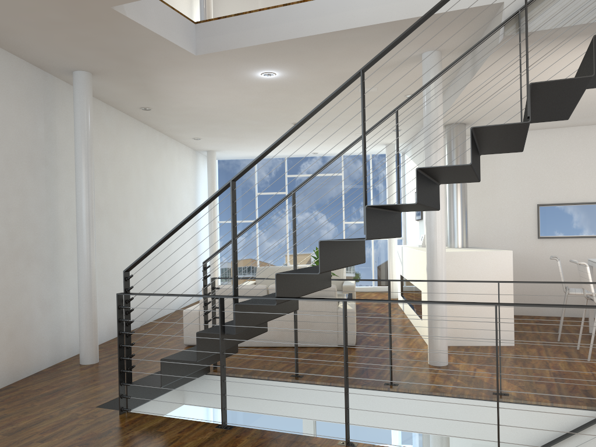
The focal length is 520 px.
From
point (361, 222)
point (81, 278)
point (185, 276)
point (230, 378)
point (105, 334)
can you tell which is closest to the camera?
point (230, 378)

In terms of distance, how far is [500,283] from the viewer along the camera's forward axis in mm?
4576

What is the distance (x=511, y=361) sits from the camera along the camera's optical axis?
4.02 meters

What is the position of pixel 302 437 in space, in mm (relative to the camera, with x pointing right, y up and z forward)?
(25, -1016, 2608)

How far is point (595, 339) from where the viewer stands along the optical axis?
4.78 meters

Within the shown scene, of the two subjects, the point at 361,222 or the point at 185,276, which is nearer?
the point at 185,276

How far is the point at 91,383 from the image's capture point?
145 inches

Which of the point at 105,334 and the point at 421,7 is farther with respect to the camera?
the point at 105,334

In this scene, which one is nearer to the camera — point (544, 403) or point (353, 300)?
point (353, 300)

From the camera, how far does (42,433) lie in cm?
275

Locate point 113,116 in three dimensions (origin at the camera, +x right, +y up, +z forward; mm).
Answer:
(-1936, 1264, 5423)

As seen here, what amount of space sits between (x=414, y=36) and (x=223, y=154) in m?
5.49

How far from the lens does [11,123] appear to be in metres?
3.77

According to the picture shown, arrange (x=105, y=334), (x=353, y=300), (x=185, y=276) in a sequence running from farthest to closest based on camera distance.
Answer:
(x=185, y=276) > (x=105, y=334) > (x=353, y=300)

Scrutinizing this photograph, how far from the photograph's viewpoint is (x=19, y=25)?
130 inches

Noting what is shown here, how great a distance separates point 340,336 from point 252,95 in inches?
97.3

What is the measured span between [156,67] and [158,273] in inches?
122

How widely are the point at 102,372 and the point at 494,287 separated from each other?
3.36 m

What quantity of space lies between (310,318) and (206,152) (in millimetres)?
4510

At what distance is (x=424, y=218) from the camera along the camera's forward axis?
22.4 ft

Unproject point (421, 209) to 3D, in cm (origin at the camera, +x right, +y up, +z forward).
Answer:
(74, 16, 308)

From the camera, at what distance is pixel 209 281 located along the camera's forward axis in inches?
351

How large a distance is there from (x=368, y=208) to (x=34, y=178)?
2842 mm
